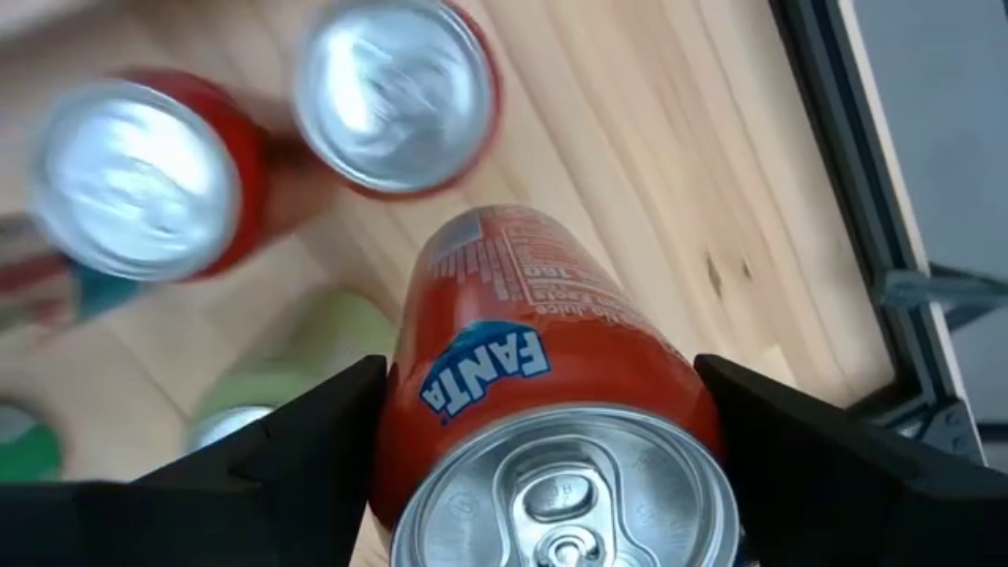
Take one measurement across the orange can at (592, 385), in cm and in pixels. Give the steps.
Real size ~ 5.1 cm
Edge pixels: (392, 385), (703, 385)
Apparent size = 703 - 392 = 311 px
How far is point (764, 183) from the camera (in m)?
0.28
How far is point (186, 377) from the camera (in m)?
0.28
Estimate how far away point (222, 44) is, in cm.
24.2
